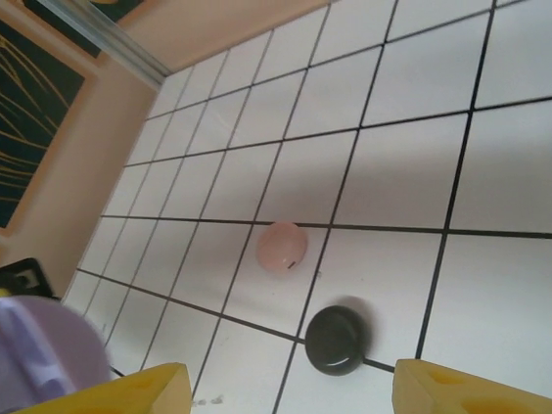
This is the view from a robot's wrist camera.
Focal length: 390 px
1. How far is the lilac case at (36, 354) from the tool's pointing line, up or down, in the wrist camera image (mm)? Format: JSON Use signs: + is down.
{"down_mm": -2}
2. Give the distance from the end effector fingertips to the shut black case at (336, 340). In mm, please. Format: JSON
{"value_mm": 182}
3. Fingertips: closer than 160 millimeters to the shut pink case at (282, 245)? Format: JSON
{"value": false}
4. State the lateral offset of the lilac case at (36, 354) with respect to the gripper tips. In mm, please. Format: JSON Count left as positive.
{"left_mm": 65}
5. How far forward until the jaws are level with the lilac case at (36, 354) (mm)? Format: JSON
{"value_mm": 6}
